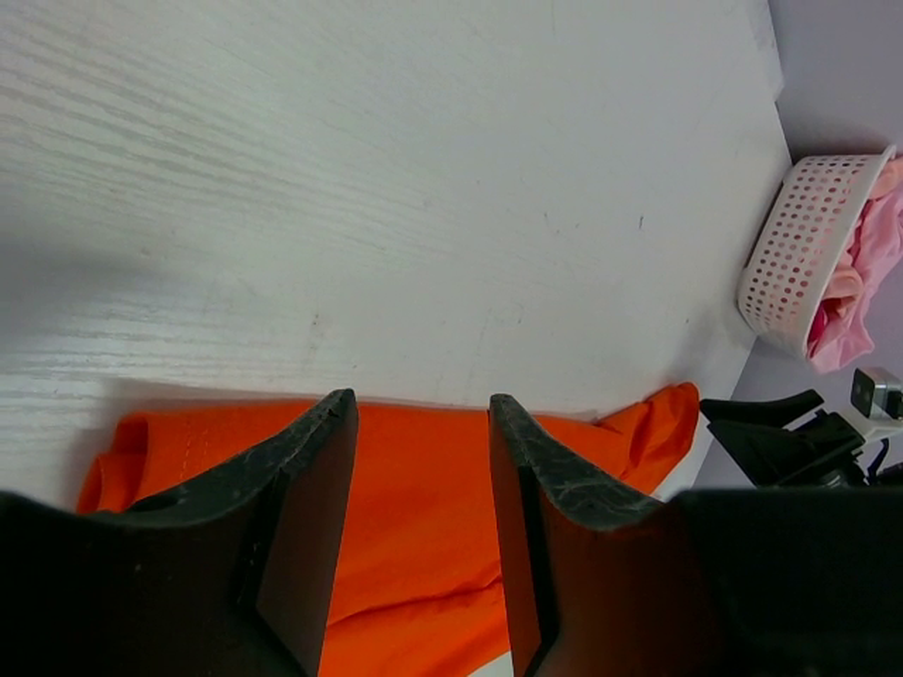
| approach-axis distance from the fingertips to the orange cloth located at x=418, y=605 | 9 mm. |
